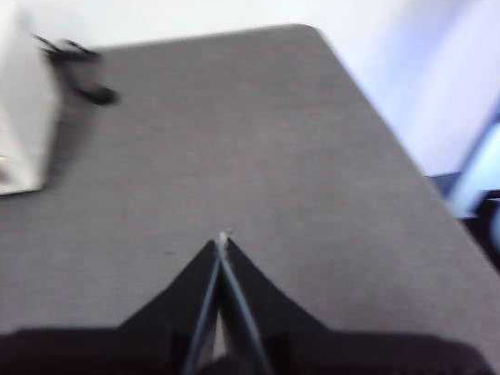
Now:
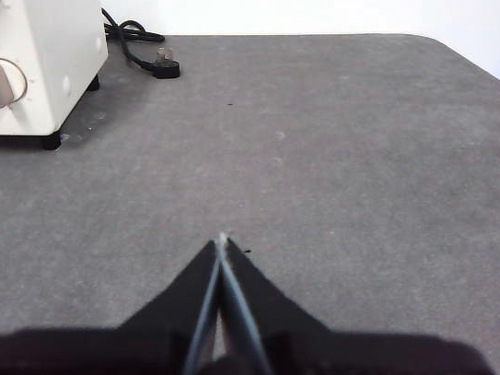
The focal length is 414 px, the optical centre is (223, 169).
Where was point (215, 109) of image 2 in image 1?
[147, 135]
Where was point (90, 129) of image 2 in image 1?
[56, 168]
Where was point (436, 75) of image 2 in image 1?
[312, 75]
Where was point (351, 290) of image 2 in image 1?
hidden
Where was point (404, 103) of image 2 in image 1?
[283, 112]
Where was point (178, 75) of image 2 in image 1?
[116, 100]
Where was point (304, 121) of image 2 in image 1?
[211, 140]
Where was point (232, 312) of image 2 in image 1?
on the gripper
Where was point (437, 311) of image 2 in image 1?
[275, 279]
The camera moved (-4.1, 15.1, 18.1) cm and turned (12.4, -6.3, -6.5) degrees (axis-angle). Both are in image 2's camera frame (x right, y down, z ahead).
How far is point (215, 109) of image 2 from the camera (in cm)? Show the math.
In image 1: (147, 135)
Lens distortion: small
Without the rotation = (147, 135) rotated by (-12.4, 6.3, 6.5) degrees = (192, 219)
Parallax in y = 219 - 109 = 110 px
Pixels from centre = 219 - 169 = 50 px
Depth = (focal length * move down - pixels from centre * move ahead) / parallax = (414 * 15.1 - 50 * 18.1) / 110 = (6251.4 - 905) / 110 = 5346.4 / 110 = 48.6 cm
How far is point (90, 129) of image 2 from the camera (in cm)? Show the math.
In image 1: (56, 168)
Lens distortion: small
Without the rotation = (56, 168) rotated by (-12.4, 6.3, 6.5) degrees = (101, 241)
Parallax in y = 241 - 129 = 112 px
Pixels from centre = 241 - 169 = 72 px
Depth = (focal length * move down - pixels from centre * move ahead) / parallax = (414 * 15.1 - 72 * 18.1) / 112 = (6251.4 - 1303.2) / 112 = 4948.2 / 112 = 44.2 cm
